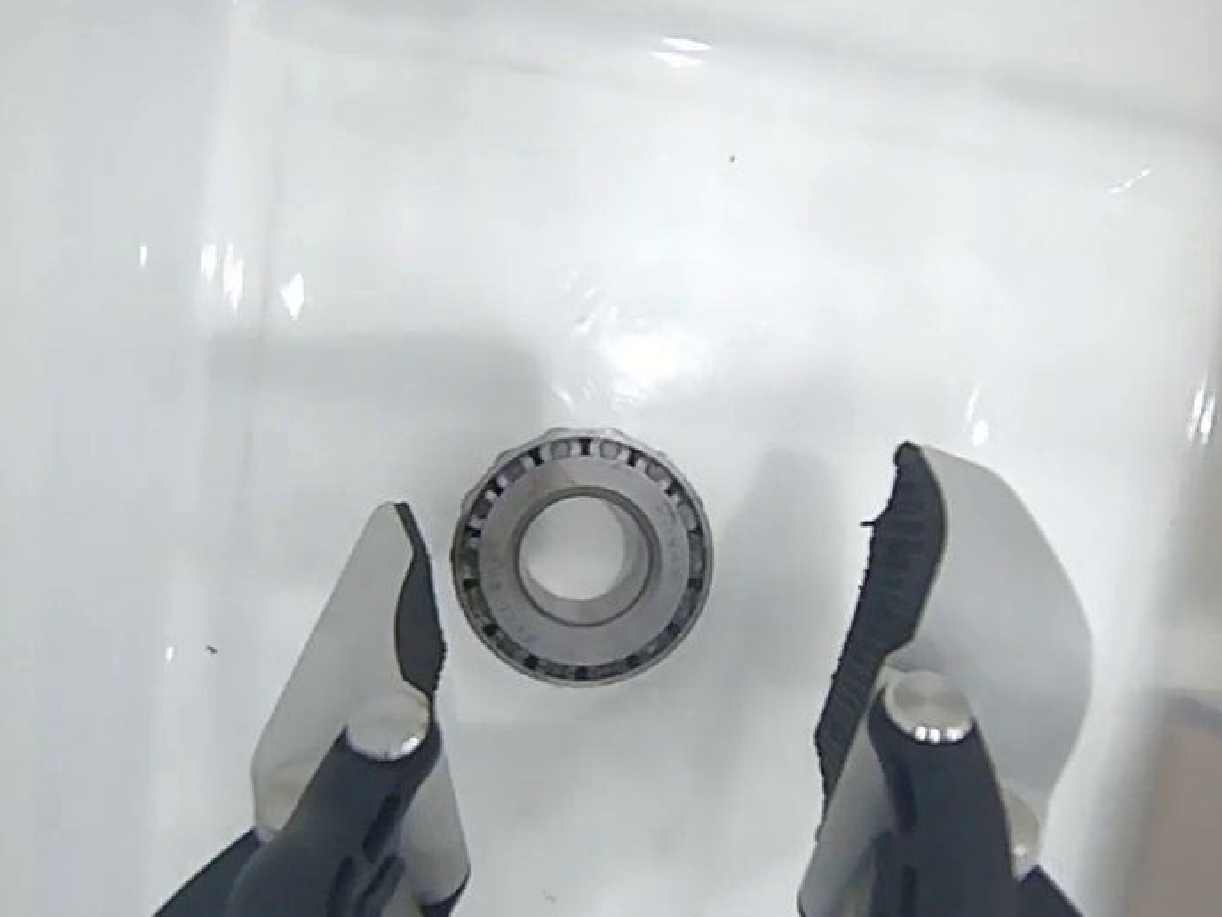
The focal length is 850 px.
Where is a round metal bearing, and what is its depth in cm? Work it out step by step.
Pixel: (631, 523)
Edges: (467, 616), (697, 500)
Span in the image = sqrt((697 - 467)^2 + (616 - 500)^2) = 258 px
Actual span: about 3.7 cm
Distance = focal length * actual span / span in the image = 850 * 3.7 / 258 = 12.2 cm
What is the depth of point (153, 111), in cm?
12.3
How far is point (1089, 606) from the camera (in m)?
0.149
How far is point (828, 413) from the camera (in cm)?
13.9
